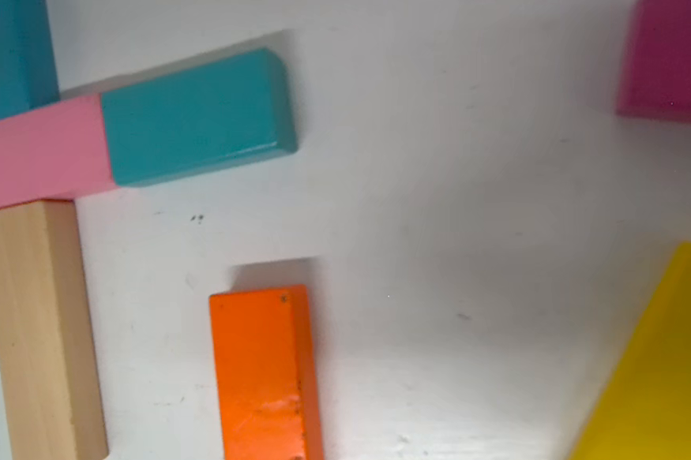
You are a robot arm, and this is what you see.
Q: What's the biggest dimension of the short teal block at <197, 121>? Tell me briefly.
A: At full length, the short teal block at <197, 121> measures close to 61 millimeters.
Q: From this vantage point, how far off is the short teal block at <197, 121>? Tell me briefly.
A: The camera sees the short teal block at <197, 121> at a depth of 163 millimeters.
